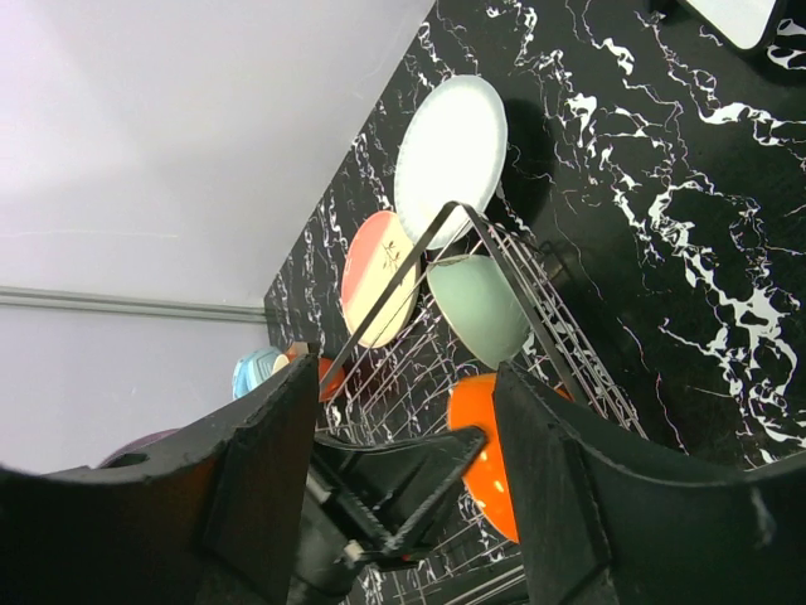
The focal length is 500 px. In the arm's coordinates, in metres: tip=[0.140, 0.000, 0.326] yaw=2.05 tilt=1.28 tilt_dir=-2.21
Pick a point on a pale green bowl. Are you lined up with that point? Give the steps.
Pale green bowl: at (476, 301)
Spot straight below the gripper: (800, 378)
Offset right in the image ≈ -0.179 m
Offset up in the image ≈ 0.068 m
Image right, in the arm's axes = (cos(yaw), sin(yaw)) = (cos(2.05), sin(2.05)) = (-0.461, 0.887)
Image up, in the arm's axes = (-sin(yaw), cos(yaw)) = (-0.887, -0.461)
Move = offset right * image right + offset up * image up = -0.179 * (-0.461, 0.887) + 0.068 * (-0.887, -0.461) = (0.022, -0.190) m
Goal = tip + move = (0.140, 0.000) + (0.022, -0.190) = (0.162, -0.190) m
Distance to move = sqrt(0.022^2 + (-0.190)^2) = 0.191 m
Lined up (within 0.02 m)? 0.191 >= 0.02, so no
